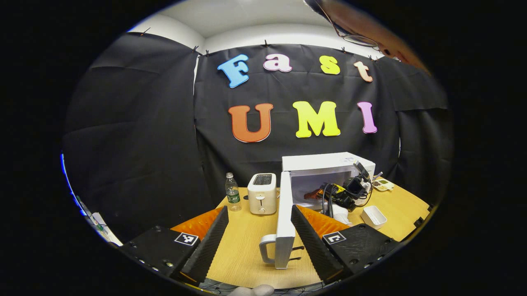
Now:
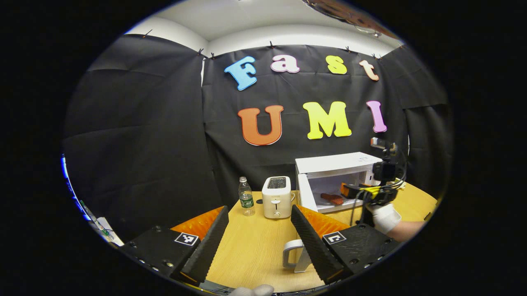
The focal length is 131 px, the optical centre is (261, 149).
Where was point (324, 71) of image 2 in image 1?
[316, 71]
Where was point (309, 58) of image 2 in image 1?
[302, 58]
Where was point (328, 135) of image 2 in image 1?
[317, 134]
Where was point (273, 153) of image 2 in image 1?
[261, 150]
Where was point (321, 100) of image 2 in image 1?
[311, 100]
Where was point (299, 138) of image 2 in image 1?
[288, 136]
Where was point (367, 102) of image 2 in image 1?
[358, 103]
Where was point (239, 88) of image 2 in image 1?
[231, 85]
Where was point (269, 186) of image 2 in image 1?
[255, 182]
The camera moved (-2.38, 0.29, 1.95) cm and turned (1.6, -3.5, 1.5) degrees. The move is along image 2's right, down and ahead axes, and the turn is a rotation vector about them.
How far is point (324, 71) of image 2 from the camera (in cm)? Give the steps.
Match in image 1: (316, 71)
Lens distortion: too large to triangulate
Estimated depth ~ 77.4 cm
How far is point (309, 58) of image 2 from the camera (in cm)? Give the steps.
Match in image 1: (302, 58)
Lens distortion: too large to triangulate
Estimated depth ~ 77.1 cm
